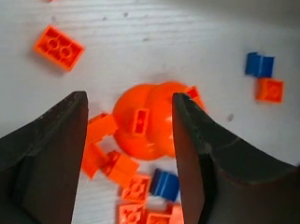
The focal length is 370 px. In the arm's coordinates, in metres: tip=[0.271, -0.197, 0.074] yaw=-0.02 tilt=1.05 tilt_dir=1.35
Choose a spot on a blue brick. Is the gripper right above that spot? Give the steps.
Blue brick: at (165, 184)
Spot straight below the gripper: (98, 101)
Gap right in the picture ≈ 0.041 m
Gap up in the picture ≈ -0.050 m
Picture right, in the arm's axes = (cos(yaw), sin(yaw)) = (cos(-0.02), sin(-0.02)) = (1.000, -0.020)
Picture up, in the arm's axes = (-sin(yaw), cos(yaw)) = (0.020, 1.000)
Move = gap right * picture right + gap up * picture up = 0.041 * (1.000, -0.020) + (-0.050) * (0.020, 1.000) = (0.040, -0.051) m
Goal = tip + move = (0.271, -0.197) + (0.040, -0.051) = (0.311, -0.248) m
Distance to move = sqrt(0.040^2 + (-0.051)^2) = 0.065 m
Lined up (within 0.02 m)? 0.065 >= 0.02, so no
